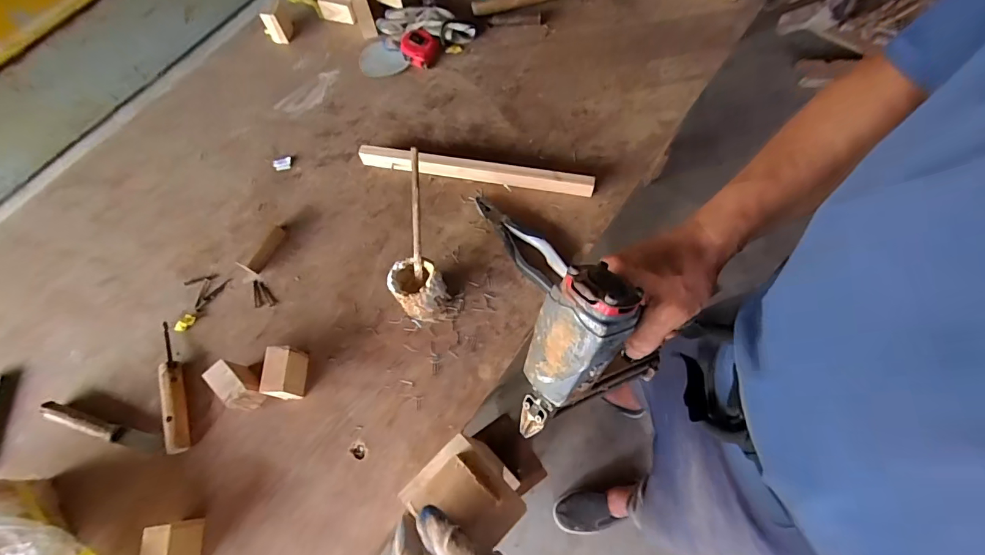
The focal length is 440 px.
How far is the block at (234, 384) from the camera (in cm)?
58.8
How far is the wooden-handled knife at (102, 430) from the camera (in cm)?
59.2
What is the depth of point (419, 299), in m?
0.574
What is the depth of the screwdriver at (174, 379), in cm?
61.1
